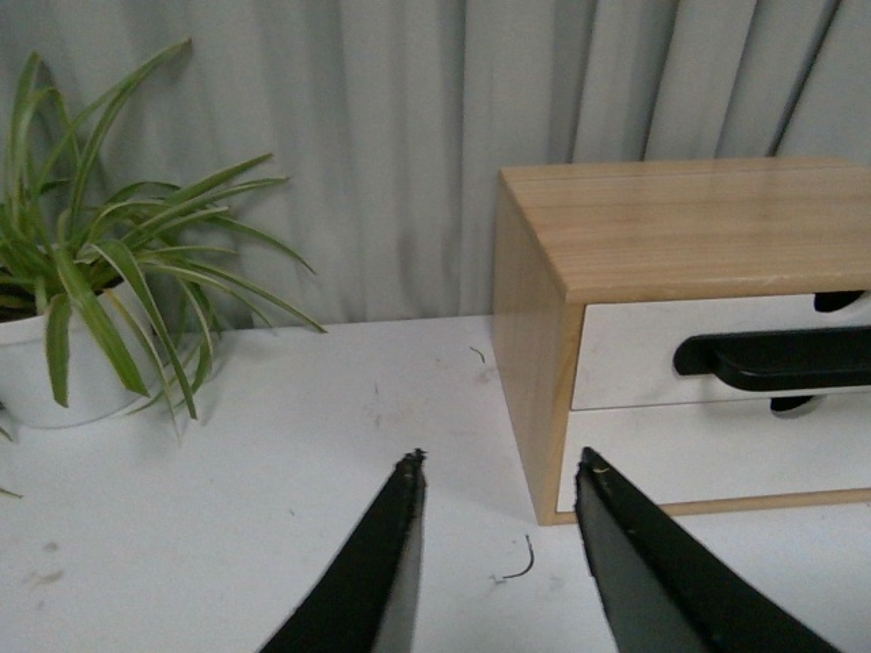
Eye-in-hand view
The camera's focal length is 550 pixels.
How far is the drawer at pixel (x=630, y=340) in front of your fingers, counting only the direction they point? I need it in inches. -> Around 7.9 inches forward.
Which side of the fingers is the drawer at pixel (x=630, y=340) on, and how far over? I need it in inches. -> 4.3 inches to the right to line up with the drawer at pixel (x=630, y=340).
